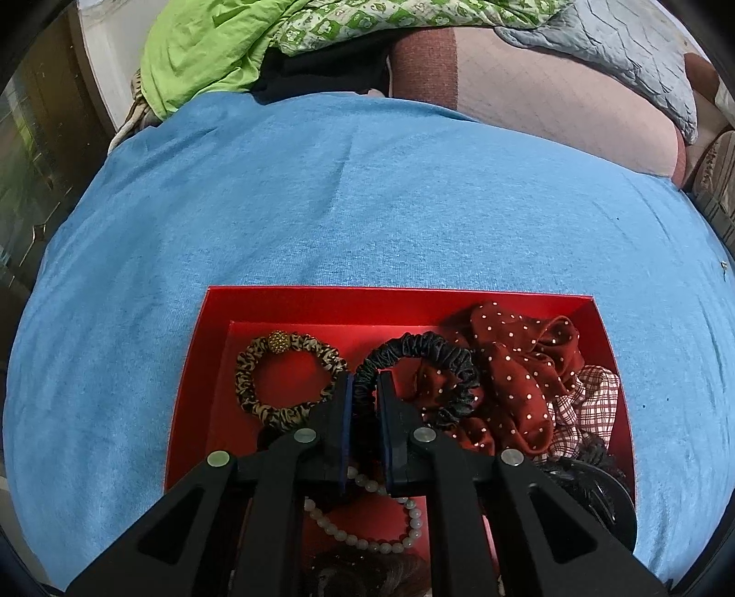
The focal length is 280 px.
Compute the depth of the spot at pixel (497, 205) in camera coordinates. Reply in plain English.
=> It's 8.8 inches away.
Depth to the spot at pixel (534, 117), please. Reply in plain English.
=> Looks like 13.4 inches.
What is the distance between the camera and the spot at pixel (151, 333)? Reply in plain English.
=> Roughly 6.0 inches.
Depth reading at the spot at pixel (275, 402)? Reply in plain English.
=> Around 5.3 inches.
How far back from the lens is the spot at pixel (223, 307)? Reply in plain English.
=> 5.7 inches from the camera.
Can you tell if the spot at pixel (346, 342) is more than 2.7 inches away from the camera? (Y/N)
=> Y
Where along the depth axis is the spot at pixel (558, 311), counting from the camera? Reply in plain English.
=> It's about 5.7 inches away.
